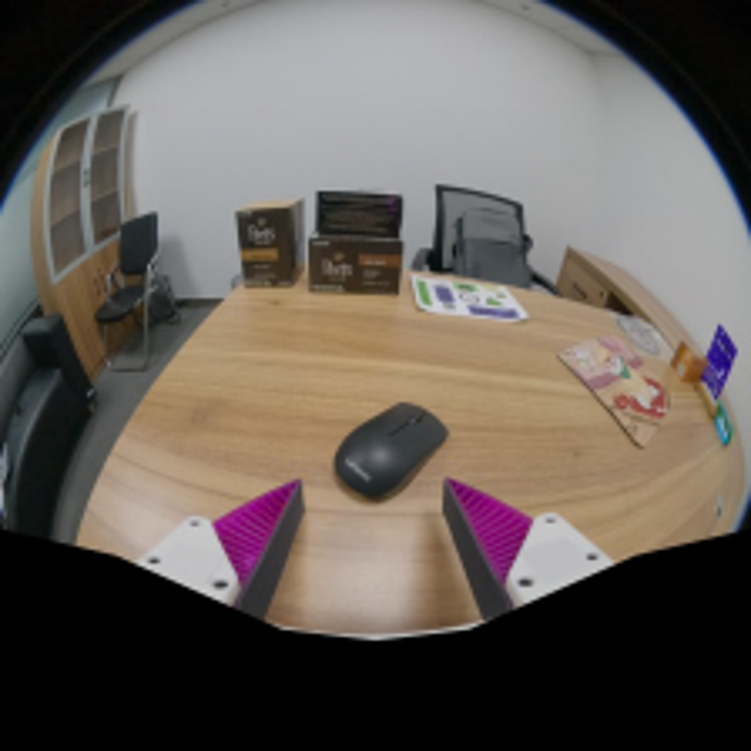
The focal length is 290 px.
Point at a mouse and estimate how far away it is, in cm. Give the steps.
Position in the image: (380, 457)
Edge pixels: (362, 422), (414, 474)
Span in the image = sqrt((414 - 362)^2 + (474 - 422)^2) = 74 px
Real span ≈ 6.0 cm
Distance = focal length * real span / span in the image = 290 * 6.0 / 74 = 23.5 cm
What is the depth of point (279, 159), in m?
1.22
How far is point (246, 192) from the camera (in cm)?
134.3
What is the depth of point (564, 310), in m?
0.51
